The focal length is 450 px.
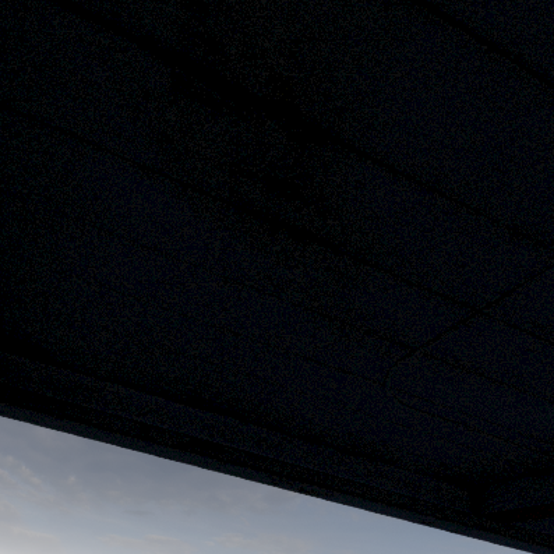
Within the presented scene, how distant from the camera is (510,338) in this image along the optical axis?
185 cm

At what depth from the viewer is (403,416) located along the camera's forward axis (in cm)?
247

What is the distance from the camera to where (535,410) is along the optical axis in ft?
7.52

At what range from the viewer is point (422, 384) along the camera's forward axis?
218cm

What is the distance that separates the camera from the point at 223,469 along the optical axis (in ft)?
8.53

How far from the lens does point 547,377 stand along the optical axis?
2046mm

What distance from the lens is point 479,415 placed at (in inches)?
93.7
